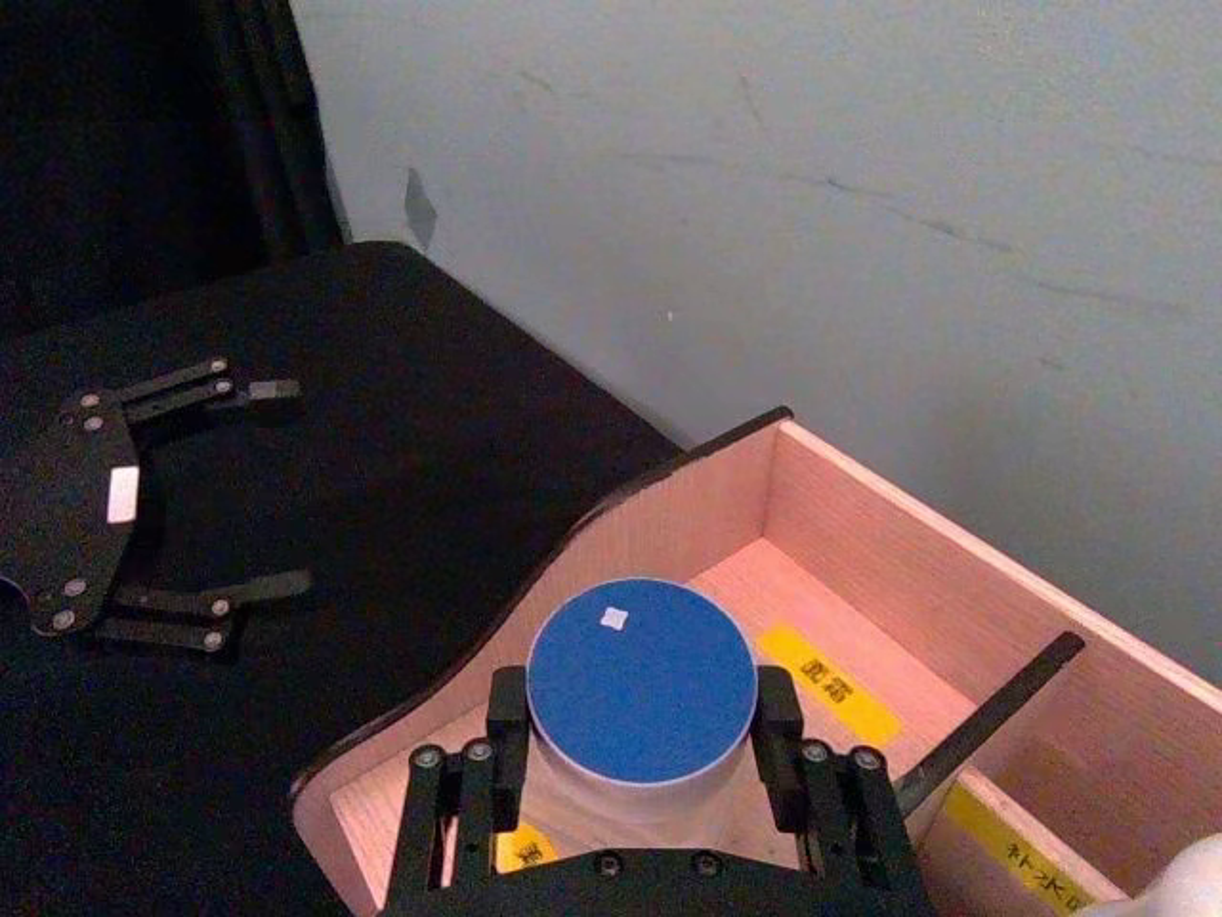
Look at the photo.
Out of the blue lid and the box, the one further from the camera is the box.
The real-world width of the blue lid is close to 4.6 cm.
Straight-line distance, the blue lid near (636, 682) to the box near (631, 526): 8.6 cm.
